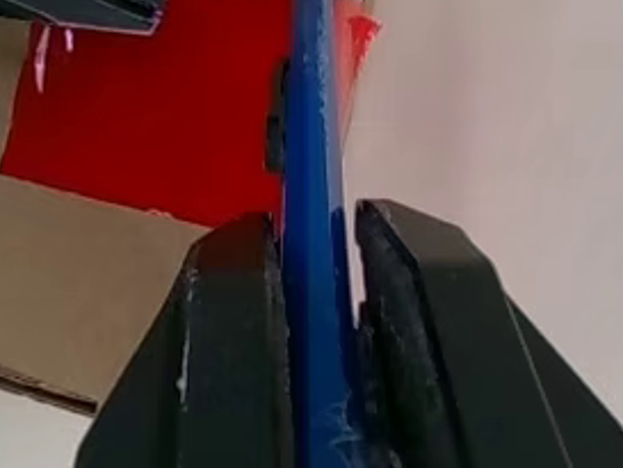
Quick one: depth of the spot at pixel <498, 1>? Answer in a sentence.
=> The spot at pixel <498, 1> lies at roughly 9.0 inches from the camera.
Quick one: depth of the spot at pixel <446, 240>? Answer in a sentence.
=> The spot at pixel <446, 240> lies at roughly 3.2 inches from the camera.
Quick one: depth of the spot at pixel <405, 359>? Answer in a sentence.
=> The spot at pixel <405, 359> lies at roughly 2.9 inches from the camera.
